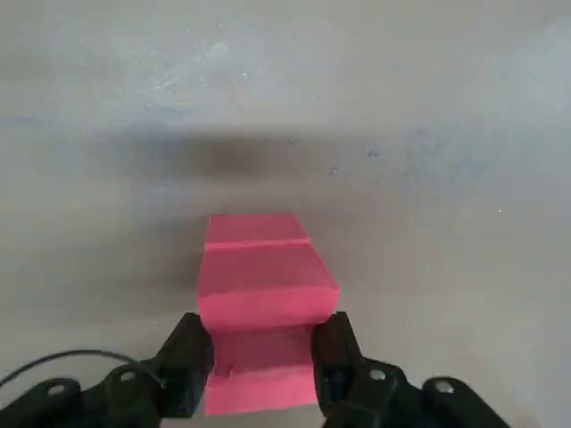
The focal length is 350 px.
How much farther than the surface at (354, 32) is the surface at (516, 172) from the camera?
roughly 2.0 inches

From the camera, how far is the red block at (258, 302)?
roughly 5.4 inches

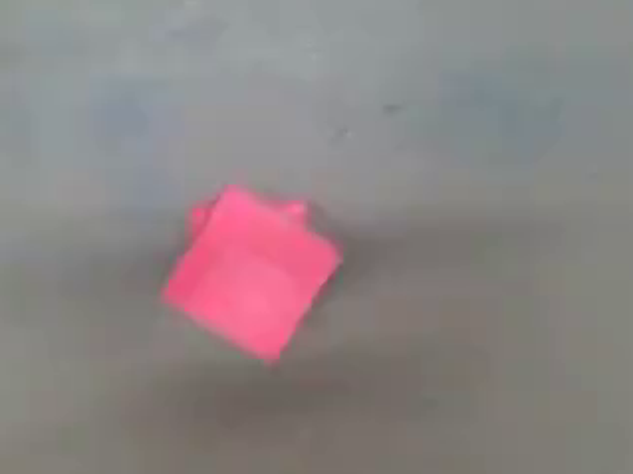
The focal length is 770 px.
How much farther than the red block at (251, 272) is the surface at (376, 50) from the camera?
roughly 4.5 inches

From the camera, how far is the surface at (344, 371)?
roughly 19.0 inches

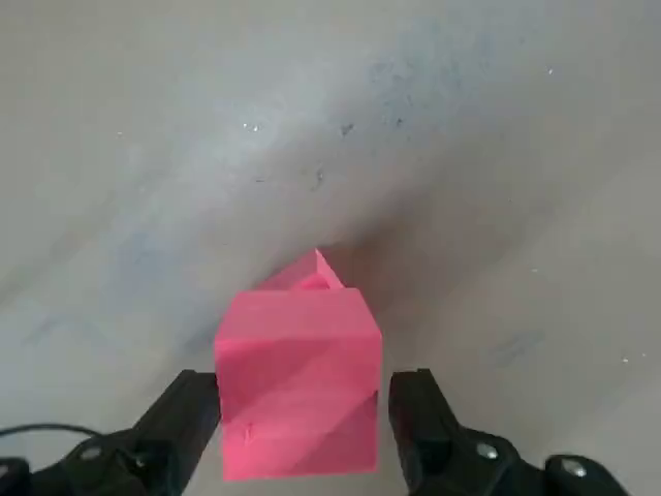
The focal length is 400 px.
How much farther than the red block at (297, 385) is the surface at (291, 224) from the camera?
roughly 4.5 inches

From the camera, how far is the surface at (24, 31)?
roughly 8.9 inches

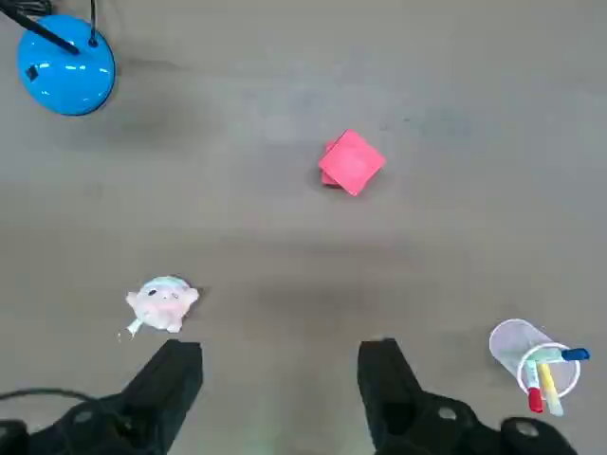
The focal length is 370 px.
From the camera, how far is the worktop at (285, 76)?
roughly 21.7 inches

